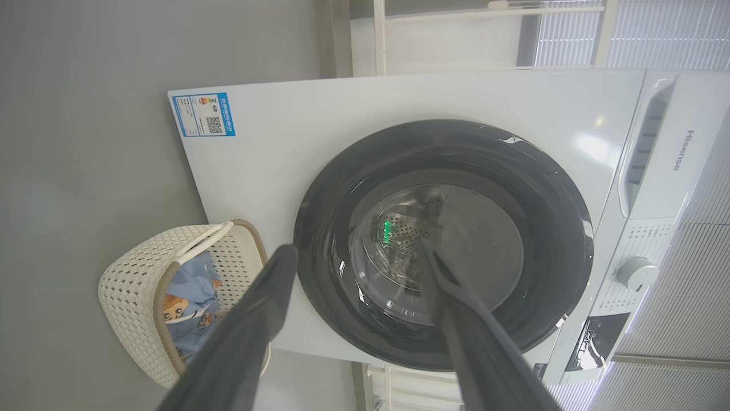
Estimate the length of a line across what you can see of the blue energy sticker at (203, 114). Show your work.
Actual span ≈ 6.5 cm
Endpoints: (202, 94), (205, 136)
Apparent span = sqrt((205 - 202)^2 + (136 - 94)^2) = 42 px
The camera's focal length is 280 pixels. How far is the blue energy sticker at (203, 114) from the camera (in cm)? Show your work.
Depth = focal length * actual span / apparent span = 280 * 6.5 / 42 = 43.3 cm
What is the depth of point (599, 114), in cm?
35.4
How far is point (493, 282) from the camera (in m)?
0.510
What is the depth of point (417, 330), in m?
0.558
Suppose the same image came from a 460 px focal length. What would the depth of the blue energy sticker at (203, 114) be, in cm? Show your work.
Depth = focal length * actual span / apparent span = 460 * 6.5 / 42 = 71.2 cm
